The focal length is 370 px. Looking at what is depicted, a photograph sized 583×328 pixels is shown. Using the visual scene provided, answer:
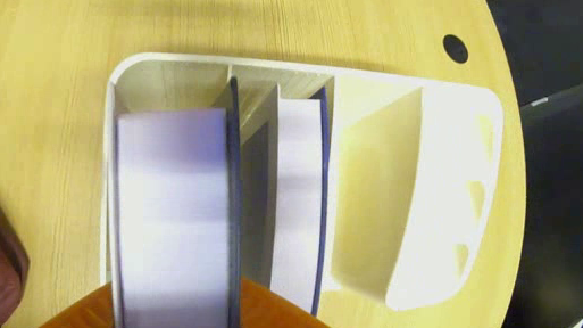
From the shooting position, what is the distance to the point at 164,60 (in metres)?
0.22

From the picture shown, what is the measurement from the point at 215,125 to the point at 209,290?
56 millimetres

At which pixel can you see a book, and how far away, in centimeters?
(172, 253), 10.2 centimeters

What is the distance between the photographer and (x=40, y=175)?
346mm

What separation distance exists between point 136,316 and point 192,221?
0.121 ft

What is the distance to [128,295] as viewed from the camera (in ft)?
0.31

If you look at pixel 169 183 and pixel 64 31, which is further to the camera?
pixel 64 31

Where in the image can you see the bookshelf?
(434, 186)

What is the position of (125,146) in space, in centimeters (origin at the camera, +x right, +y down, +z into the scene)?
(-4.7, -0.6, 9.9)

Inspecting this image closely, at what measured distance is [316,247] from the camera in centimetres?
20.6

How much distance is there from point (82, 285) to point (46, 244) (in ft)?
0.22

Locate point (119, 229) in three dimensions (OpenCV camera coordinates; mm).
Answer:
(-48, 22, 97)

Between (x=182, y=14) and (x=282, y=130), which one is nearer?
(x=282, y=130)

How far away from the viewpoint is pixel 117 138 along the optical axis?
0.10 meters

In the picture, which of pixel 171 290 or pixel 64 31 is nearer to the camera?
pixel 171 290

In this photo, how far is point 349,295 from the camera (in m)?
0.43

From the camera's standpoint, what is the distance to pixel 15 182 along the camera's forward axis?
0.33 metres

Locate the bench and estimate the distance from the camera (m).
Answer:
(25, 35), 0.352 m

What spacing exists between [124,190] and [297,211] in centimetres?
11.7

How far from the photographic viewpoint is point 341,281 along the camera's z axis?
41.5 cm
